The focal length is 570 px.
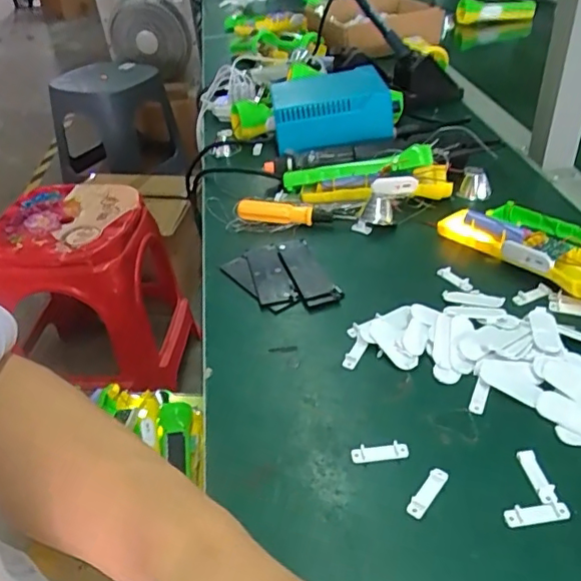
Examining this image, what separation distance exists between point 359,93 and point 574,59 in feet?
0.772

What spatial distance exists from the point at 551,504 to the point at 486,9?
1.286 m

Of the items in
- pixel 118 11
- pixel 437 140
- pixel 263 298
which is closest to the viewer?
pixel 263 298

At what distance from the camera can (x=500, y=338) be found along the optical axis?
44.4cm

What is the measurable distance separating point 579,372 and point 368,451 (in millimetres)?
169

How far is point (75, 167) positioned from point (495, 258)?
211.8 centimetres

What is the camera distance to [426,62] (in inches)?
32.95

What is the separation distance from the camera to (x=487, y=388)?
0.410m

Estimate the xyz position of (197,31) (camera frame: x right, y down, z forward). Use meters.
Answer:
(-0.383, -1.071, 2.350)

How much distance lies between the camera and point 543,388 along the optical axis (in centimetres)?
40.7

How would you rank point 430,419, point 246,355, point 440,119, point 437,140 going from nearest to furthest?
point 430,419
point 246,355
point 437,140
point 440,119

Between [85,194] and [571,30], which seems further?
[85,194]

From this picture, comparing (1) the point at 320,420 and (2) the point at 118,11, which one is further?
(2) the point at 118,11

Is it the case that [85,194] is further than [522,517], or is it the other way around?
[85,194]

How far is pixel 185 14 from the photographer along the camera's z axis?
2291 mm

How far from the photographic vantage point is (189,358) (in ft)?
5.471

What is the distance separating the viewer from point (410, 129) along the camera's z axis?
72.4 centimetres

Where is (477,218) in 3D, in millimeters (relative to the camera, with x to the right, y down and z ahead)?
(181, -69, 550)

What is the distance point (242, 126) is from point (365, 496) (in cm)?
58.8

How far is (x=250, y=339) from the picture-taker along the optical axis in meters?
0.478

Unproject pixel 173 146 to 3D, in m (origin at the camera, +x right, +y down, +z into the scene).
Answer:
(-0.488, -0.601, 2.377)

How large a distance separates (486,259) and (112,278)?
86.9 centimetres

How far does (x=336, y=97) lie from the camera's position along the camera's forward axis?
0.684m
